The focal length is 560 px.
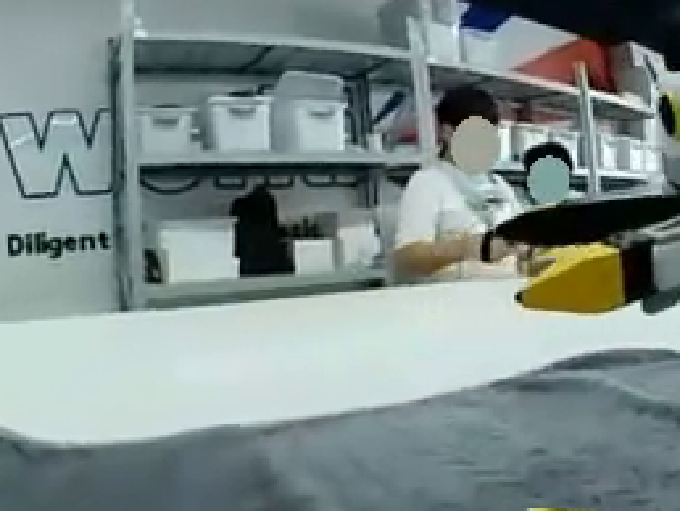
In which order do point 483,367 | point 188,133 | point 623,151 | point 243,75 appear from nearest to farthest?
point 483,367, point 188,133, point 243,75, point 623,151

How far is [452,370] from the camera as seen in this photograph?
597mm

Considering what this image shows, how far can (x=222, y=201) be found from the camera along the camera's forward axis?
9.863 feet

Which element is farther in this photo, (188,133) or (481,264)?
(188,133)

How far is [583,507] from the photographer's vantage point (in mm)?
269

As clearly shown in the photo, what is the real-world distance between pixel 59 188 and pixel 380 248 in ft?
5.772

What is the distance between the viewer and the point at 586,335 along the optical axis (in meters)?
0.744

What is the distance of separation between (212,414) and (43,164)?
101.38 inches

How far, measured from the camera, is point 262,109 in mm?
2427

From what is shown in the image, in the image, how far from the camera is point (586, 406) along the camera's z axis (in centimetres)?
43.8

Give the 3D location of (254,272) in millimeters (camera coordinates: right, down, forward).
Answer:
(-419, 84, 2714)

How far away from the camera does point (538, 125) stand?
3.776 m

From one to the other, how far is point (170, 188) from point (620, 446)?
2800mm

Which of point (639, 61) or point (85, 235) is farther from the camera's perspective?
point (639, 61)

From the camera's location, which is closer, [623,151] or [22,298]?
[22,298]

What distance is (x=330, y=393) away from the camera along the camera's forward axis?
1.732 feet

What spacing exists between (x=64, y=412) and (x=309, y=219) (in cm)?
282.3

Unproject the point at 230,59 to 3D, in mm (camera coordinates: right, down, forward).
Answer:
(-526, -1011, 2701)

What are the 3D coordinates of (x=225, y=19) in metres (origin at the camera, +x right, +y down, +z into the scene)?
(-0.614, -1.386, 3.012)

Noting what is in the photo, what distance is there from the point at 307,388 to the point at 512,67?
4259 millimetres

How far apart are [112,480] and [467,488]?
22.0cm

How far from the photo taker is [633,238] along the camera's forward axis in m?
0.231

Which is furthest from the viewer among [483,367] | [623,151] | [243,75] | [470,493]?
[623,151]
